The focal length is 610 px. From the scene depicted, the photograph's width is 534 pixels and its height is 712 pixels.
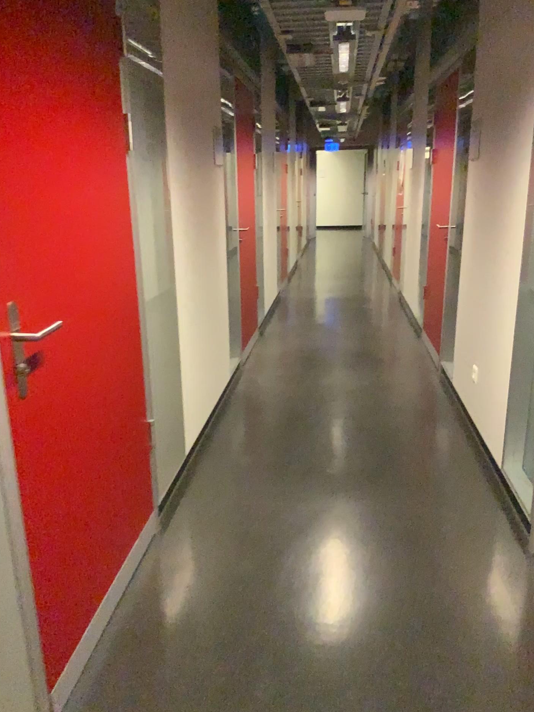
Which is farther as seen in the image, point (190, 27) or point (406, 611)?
point (190, 27)

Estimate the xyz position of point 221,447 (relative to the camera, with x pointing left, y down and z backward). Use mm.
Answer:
(248, 504, -3342)

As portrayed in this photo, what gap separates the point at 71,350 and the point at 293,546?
4.03 ft

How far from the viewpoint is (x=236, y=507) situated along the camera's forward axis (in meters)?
2.71

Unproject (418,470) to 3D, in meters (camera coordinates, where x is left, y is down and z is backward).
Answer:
(-0.75, 0.57, -3.01)

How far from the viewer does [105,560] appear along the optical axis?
201 centimetres

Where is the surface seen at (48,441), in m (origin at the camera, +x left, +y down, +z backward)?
(0.56, 0.22, -1.57)

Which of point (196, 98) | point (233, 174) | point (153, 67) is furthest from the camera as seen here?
point (233, 174)

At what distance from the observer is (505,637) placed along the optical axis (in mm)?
1913

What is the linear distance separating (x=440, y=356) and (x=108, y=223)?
3.11 m

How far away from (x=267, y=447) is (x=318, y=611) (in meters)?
1.35

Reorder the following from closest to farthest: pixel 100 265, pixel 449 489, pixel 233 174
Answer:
pixel 100 265 < pixel 449 489 < pixel 233 174

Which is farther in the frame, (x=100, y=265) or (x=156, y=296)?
(x=156, y=296)

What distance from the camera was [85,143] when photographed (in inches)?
69.3

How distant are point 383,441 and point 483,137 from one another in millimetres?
1655

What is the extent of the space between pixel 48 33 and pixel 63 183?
37 centimetres

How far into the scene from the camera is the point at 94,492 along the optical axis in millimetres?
1892

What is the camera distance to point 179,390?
290 cm

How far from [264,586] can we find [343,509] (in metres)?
0.63

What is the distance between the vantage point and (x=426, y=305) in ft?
15.8

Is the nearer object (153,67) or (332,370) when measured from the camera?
(153,67)

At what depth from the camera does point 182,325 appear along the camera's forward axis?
9.65 feet

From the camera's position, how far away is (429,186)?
16.0ft
